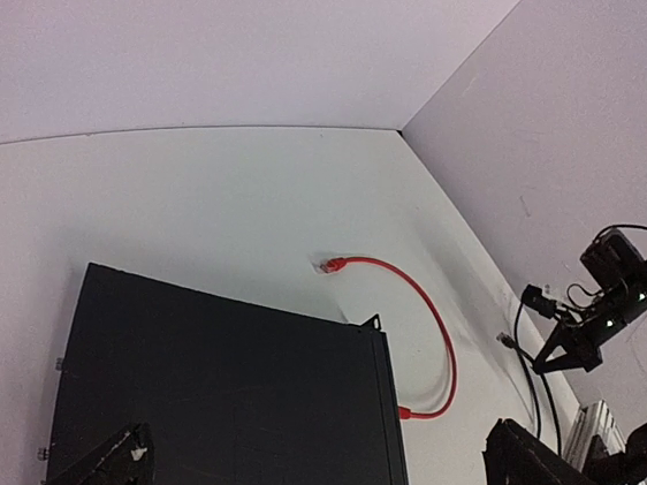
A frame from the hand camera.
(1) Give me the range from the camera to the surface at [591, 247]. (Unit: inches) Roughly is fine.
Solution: 18 in.
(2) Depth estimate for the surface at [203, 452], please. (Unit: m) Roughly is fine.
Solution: 0.24 m.
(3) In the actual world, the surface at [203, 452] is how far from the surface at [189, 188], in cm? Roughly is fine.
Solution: 29 cm.
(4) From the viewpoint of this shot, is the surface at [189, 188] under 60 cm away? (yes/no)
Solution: Yes.
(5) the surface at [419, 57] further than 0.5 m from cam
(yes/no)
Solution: Yes.
